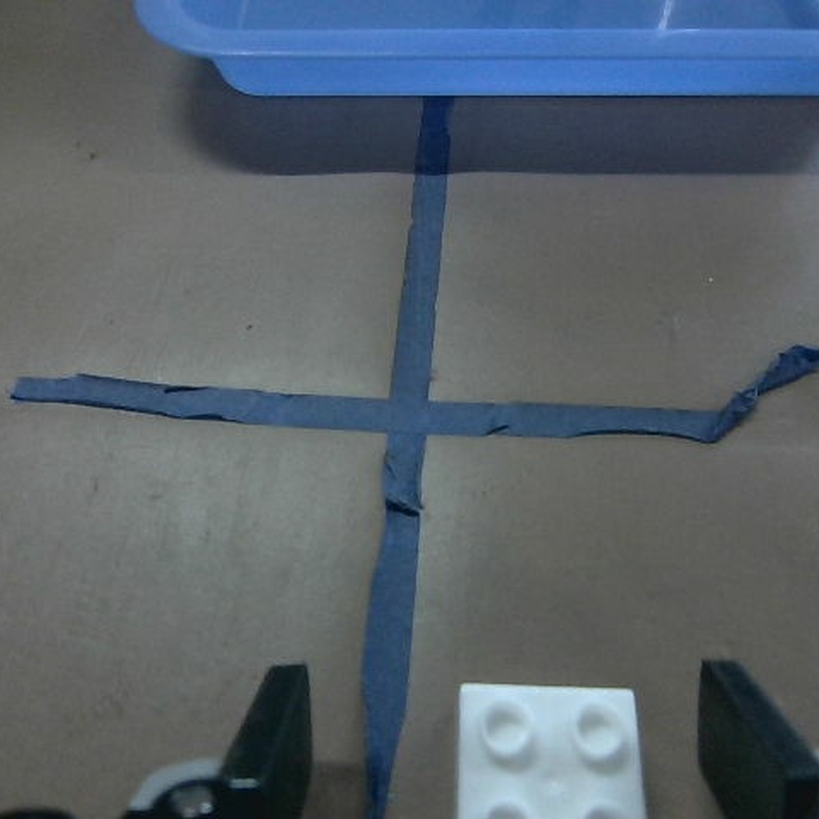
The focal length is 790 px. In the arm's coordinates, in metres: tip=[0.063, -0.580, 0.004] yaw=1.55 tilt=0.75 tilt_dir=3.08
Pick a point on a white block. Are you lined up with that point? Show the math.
White block: at (545, 751)
Going straight down, the gripper lands at: (502, 695)
Error right in the image ≈ 0.006 m
Error up in the image ≈ -0.014 m
Image right, in the arm's axes = (cos(yaw), sin(yaw)) = (cos(1.55), sin(1.55)) = (0.021, 1.000)
Image up, in the arm's axes = (-sin(yaw), cos(yaw)) = (-1.000, 0.021)
Move = error right · image right + error up · image up = 0.006 · (0.021, 1.000) + (-0.014) · (-1.000, 0.021) = (0.014, 0.006) m
Target = tip + move = (0.063, -0.580) + (0.014, 0.006) = (0.077, -0.574) m
Length of the move = √(0.014² + 0.006²) = 0.015 m
Lined up (within 0.02 m)? 0.015 < 0.02, so yes
